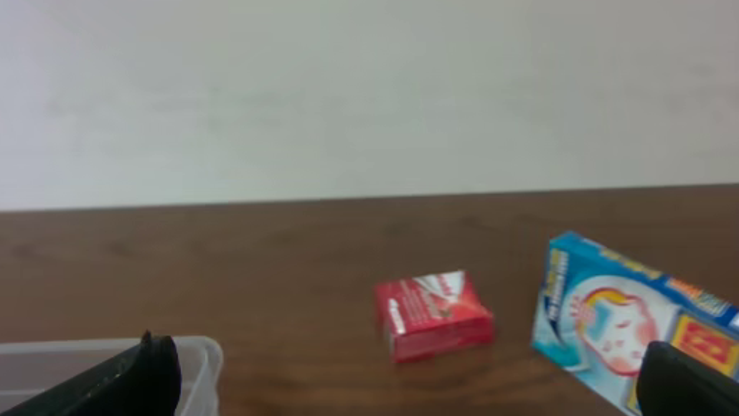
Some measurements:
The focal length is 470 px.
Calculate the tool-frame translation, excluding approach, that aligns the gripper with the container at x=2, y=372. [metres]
0.242 to the left, 0.133 down
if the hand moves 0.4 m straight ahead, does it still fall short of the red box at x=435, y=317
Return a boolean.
false
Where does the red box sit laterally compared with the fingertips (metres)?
0.021 to the right
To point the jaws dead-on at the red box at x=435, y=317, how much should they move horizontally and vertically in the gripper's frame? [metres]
0.021 to the right, 0.164 down
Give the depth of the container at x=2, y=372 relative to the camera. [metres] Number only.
0.274
